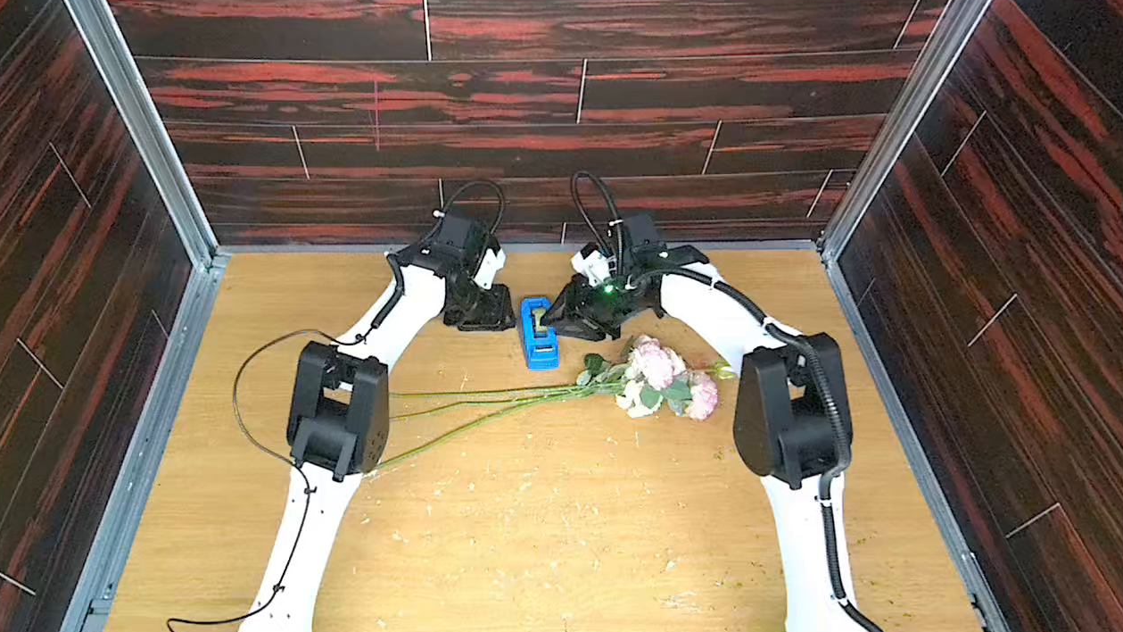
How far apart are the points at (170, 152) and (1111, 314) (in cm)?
127.5
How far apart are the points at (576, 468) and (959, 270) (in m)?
0.602
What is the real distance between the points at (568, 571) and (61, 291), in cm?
75.3
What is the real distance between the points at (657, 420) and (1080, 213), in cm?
55.4
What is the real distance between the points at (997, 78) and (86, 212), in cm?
123.1
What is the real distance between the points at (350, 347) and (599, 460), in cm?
45.0
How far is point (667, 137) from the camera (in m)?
1.053
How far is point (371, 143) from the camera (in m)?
1.049
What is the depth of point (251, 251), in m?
1.222
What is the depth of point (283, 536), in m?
0.670
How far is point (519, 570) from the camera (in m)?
0.851
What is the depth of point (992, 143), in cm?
85.6
